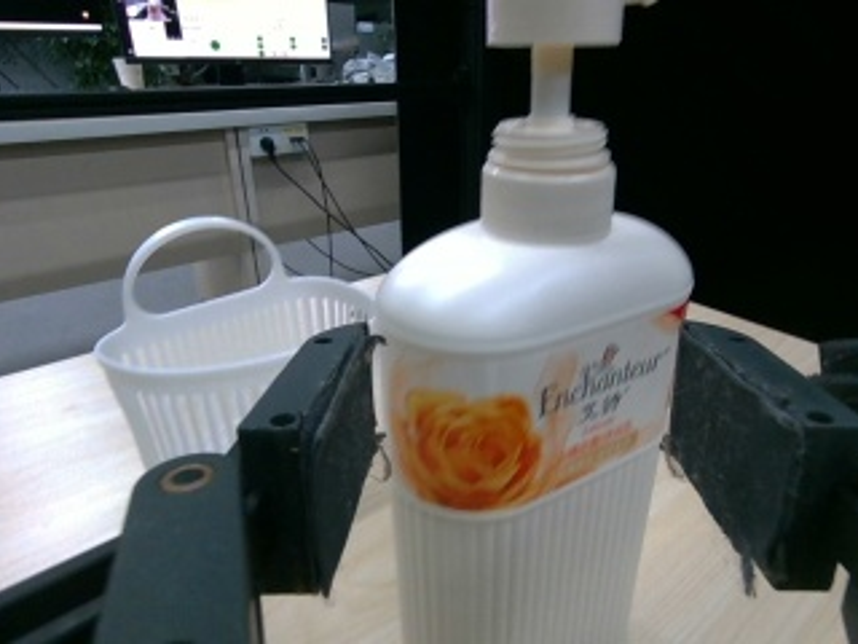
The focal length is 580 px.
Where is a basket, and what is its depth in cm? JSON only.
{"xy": [178, 387], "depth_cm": 26.4}
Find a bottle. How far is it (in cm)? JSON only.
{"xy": [529, 315], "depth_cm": 13.6}
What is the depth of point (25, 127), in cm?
128.2
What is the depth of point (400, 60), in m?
1.36
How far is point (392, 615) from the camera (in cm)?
26.4
